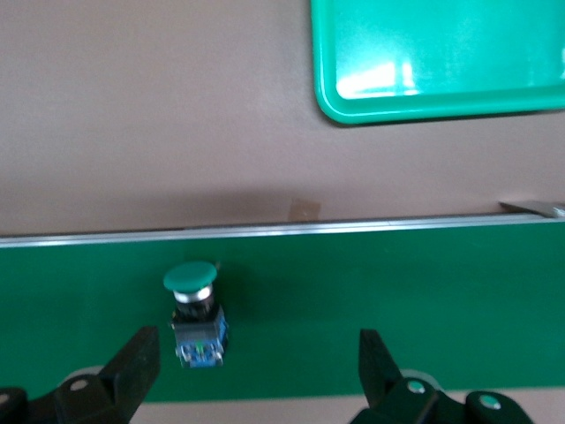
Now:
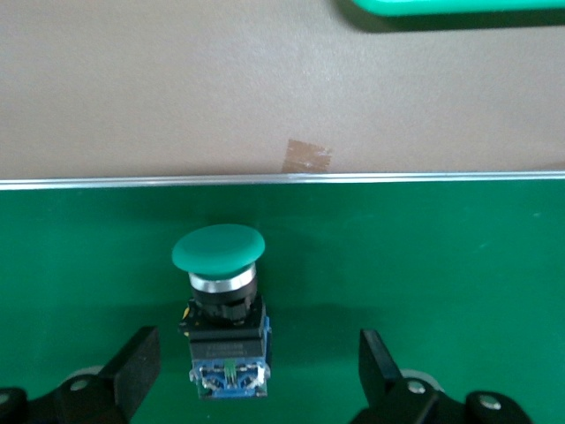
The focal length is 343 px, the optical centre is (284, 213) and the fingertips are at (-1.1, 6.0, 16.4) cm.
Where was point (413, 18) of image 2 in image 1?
[370, 122]
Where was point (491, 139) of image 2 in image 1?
[431, 194]
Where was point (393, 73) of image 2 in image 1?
[360, 154]
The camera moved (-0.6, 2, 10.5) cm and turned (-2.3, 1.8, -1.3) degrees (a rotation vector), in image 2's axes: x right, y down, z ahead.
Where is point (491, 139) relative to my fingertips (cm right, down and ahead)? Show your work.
Same point in image 1: (431, 194)
Lens distortion: small
Without the rotation = (431, 194) rotated by (2.3, -1.8, 1.3) degrees = (419, 184)
Shift in x = 419 - 491 = -72 px
Pixels from centre = 419 - 284 = 135 px
Depth = (focal length * move right - pixels from centre * move ahead) / shift = (343 * (-0.6) - 135 * 10.5) / (-72) = (-205.8 - 1417.5) / (-72) = -1623.3 / (-72) = 22.5 cm
Right of the camera ~ 13.7 cm
Down from the camera ~ -5.0 cm
From the fingertips = (right, down, depth) - fingertips = (13.7, -5.0, 22.5) - (-1.1, 6.0, 16.4) = (14.8, -11.0, 6.1) cm
Between the fingers? no
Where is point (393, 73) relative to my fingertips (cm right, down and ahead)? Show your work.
Same point in image 1: (360, 154)
Lens distortion: small
Without the rotation = (360, 154) rotated by (2.3, -1.8, 1.3) degrees = (351, 142)
Shift in y = 142 - 73 = 69 px
Pixels from centre = 142 - 213 = -71 px
Depth = (focal length * move down - pixels from centre * move ahead) / shift = (343 * 2 - (-71) * 10.5) / 69 = (686 - (-745.5)) / 69 = 1431.5 / 69 = 20.7 cm
Right of the camera = (x - centre x) * depth / focal length = (393 - 284) * 20.7 / 343 = 6.6 cm
Down from the camera = (y - centre y) * depth / focal length = (73 - 213) * 20.7 / 343 = -8.4 cm
From the fingertips = (right, down, depth) - fingertips = (6.6, -8.4, 20.7) - (-1.1, 6.0, 16.4) = (7.7, -14.4, 4.3) cm
Between the fingers? no
